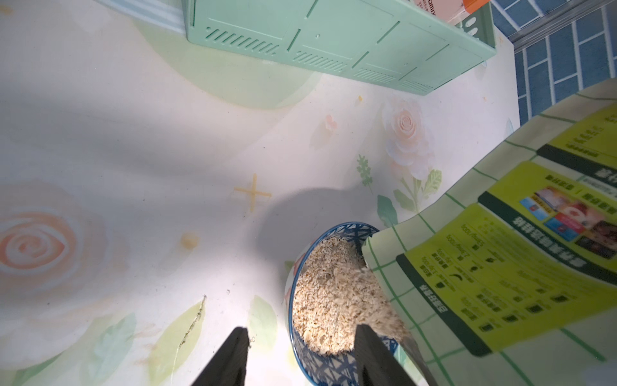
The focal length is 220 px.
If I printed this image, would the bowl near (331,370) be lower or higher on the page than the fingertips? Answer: In the image, the bowl near (331,370) appears lower than the fingertips.
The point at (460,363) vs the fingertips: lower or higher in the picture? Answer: In the picture, the point at (460,363) appears lower than the fingertips.
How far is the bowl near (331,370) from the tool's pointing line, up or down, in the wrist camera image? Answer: It's 11 centimeters down.
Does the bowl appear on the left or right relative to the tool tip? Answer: Right.
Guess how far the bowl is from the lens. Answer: 19 centimeters or so.
